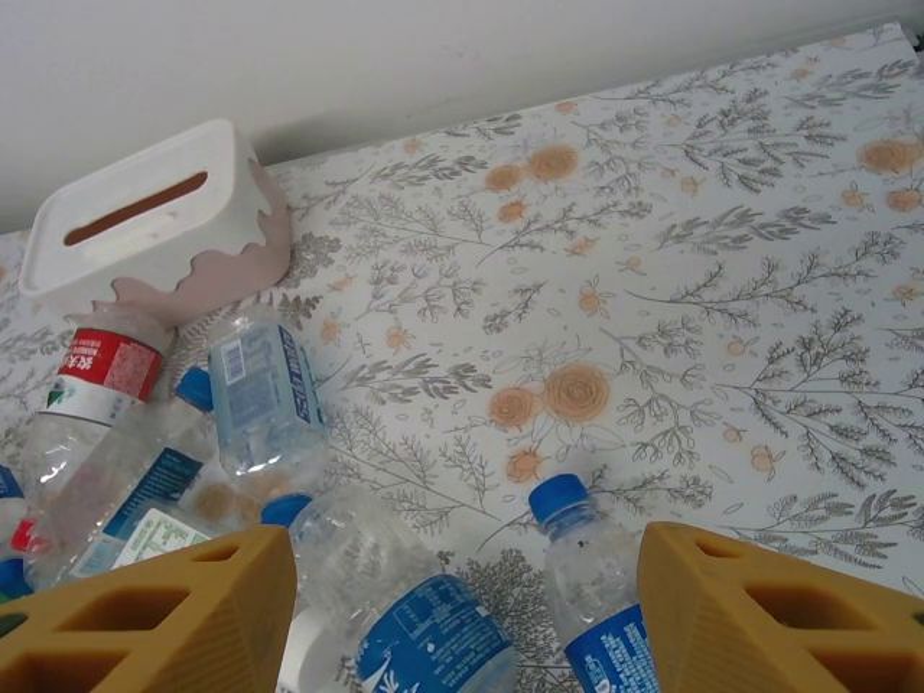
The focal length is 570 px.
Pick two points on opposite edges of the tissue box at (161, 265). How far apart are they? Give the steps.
True size ~ 14.7 cm
Edges: (117, 164), (187, 322)
Apparent size = sqrt((187 - 117)**2 + (322 - 164)**2) = 173 px
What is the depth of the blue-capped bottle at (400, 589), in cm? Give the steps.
True size ~ 5.8 cm
Edges: (339, 636), (438, 560)
Apparent size = sqrt((438 - 339)**2 + (636 - 560)**2) = 125 px
Depth = focal length * true size / apparent size = 570 * 5.8 / 125 = 26.4 cm
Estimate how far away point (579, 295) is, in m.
0.383
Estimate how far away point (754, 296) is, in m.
0.346
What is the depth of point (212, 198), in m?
0.413
